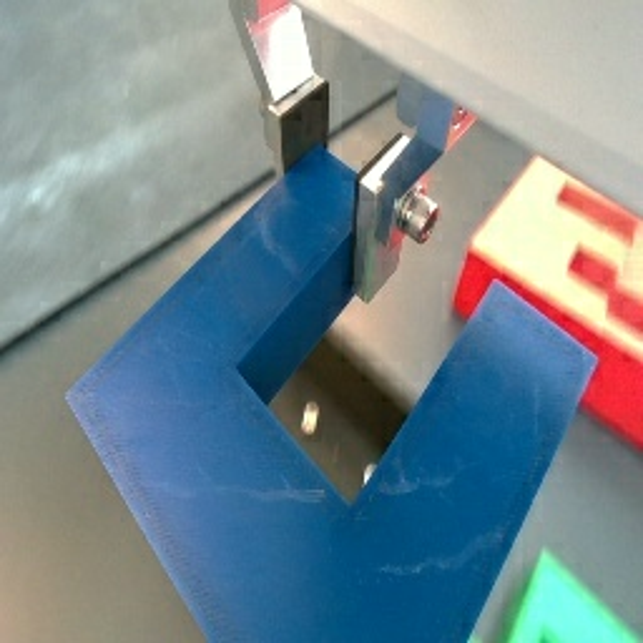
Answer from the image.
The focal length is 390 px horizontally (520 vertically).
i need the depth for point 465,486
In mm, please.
About 94 millimetres.

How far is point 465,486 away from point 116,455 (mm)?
About 87 millimetres.

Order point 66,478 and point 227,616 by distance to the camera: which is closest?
Point 227,616.

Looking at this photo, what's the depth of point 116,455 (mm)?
About 99 millimetres.

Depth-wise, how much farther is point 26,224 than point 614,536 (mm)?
About 57 millimetres.

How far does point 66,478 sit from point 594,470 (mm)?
About 345 millimetres.

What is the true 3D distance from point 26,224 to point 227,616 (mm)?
About 312 millimetres.

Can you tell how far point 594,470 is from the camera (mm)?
About 264 millimetres.

